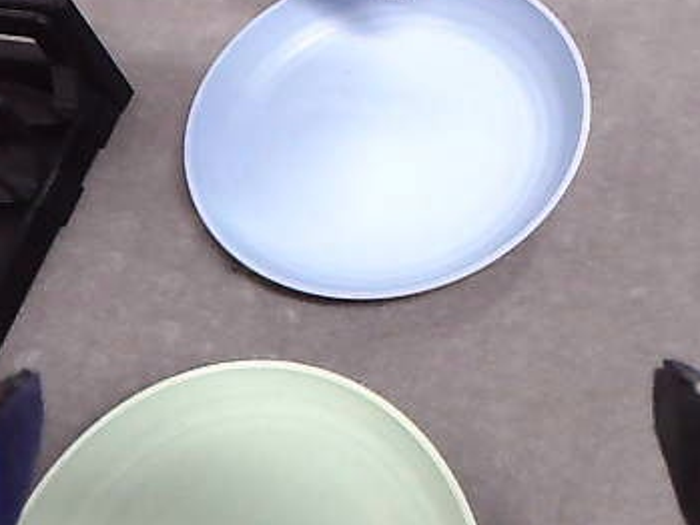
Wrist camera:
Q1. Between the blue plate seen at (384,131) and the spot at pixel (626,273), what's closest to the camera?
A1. the spot at pixel (626,273)

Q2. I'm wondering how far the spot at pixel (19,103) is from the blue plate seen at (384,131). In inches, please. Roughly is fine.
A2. 8 in

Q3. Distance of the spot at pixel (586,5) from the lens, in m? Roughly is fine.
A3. 0.48 m

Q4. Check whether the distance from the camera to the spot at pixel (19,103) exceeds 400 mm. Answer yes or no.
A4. yes

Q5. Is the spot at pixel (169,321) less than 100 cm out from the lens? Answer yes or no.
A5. yes

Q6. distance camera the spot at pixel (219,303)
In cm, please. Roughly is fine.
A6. 44 cm

